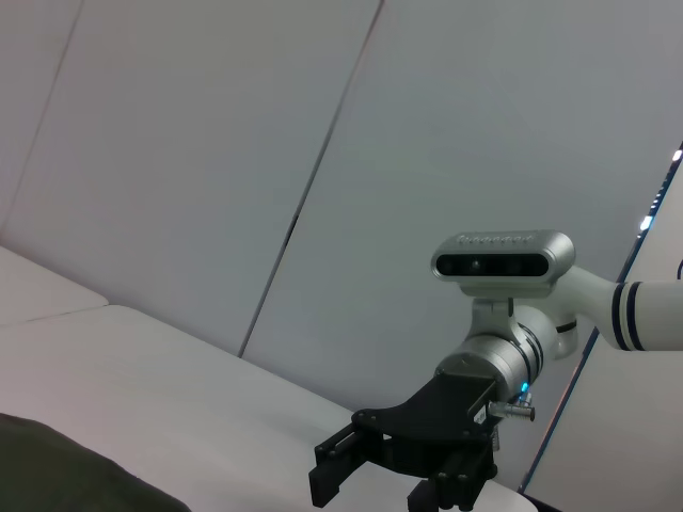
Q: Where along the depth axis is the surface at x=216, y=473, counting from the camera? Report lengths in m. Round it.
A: Around 0.55 m.
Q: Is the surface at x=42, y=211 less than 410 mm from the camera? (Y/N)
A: N
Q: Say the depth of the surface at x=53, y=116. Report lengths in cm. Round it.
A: It's roughly 90 cm from the lens.
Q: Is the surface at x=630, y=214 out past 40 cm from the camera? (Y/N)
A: Y
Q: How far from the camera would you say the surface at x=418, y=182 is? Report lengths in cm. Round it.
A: 81 cm, roughly.
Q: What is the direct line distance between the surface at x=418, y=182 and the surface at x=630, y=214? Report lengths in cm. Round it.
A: Best guess: 25 cm.
